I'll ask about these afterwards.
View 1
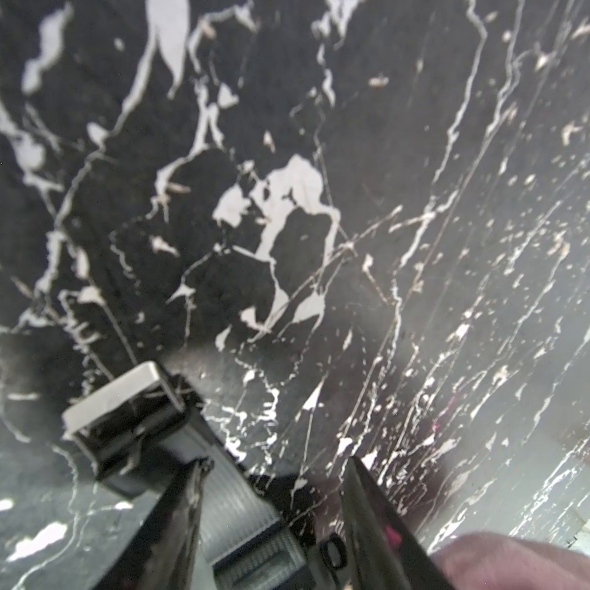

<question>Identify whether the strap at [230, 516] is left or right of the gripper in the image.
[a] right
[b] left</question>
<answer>[b]</answer>
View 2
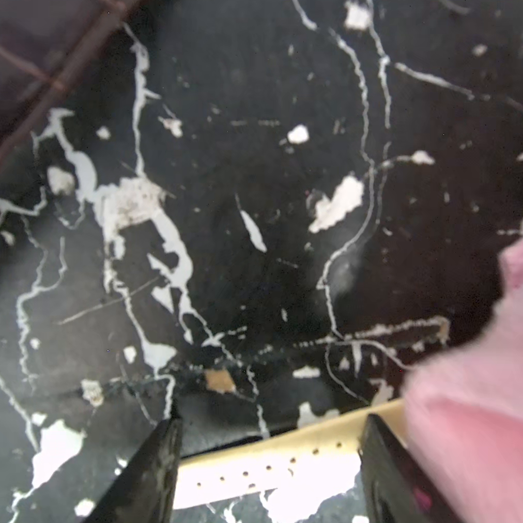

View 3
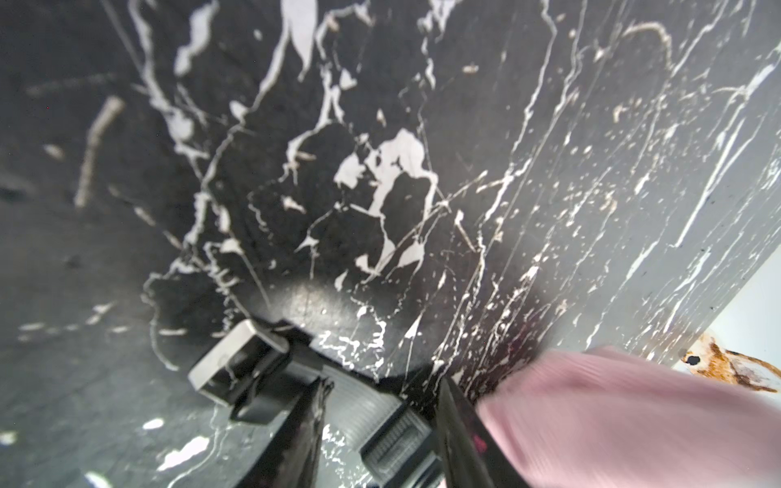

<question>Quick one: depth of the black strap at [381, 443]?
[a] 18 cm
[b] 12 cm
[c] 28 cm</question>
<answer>[b]</answer>
